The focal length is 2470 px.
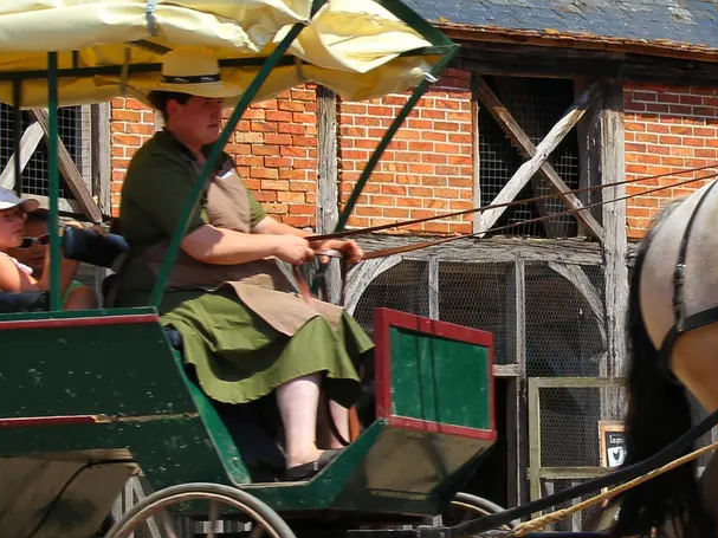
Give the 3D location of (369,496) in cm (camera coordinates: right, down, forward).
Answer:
(3, 70, 768)

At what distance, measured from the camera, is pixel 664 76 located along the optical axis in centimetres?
1650

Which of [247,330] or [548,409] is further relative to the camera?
[548,409]

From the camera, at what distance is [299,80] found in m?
8.43

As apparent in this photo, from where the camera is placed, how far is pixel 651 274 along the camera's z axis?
8442 mm

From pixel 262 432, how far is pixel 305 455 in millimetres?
235

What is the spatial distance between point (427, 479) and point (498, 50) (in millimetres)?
8206

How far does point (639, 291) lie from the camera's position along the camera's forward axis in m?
8.49

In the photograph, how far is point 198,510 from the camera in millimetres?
7394

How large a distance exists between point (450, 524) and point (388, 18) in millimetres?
1737

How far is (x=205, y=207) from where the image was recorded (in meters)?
7.83

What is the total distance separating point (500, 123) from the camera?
1617 cm

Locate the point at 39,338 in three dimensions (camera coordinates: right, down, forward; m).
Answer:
(-0.93, 0.20, 7.43)

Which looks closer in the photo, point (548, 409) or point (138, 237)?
point (138, 237)

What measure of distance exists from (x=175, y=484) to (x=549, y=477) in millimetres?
8196

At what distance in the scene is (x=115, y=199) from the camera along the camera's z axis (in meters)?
14.8

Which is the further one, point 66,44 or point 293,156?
point 293,156

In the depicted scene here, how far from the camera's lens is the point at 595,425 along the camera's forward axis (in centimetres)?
1586

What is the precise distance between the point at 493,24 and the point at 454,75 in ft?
1.47

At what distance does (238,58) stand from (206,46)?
0.63m

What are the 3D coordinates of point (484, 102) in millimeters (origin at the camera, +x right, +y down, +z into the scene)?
(811, -1082, 16026)
